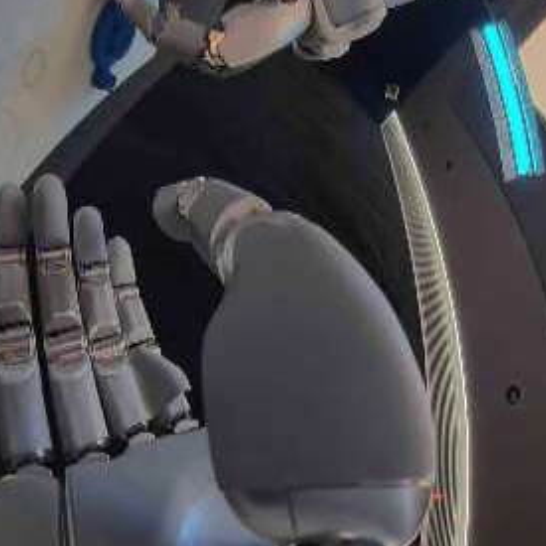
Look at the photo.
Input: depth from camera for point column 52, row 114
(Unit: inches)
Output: Somewhere near 6.3 inches.
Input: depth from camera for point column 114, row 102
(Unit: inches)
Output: Somewhere near 12.3 inches.
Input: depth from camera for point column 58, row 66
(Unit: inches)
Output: Somewhere near 5.4 inches.
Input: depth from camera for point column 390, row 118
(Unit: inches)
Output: Somewhere near 119.9 inches.
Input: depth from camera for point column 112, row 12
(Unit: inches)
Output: Somewhere near 6.2 inches.
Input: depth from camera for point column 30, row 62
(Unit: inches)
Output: Somewhere near 4.1 inches.
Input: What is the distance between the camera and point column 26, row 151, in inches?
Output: Approximately 5.8 inches.
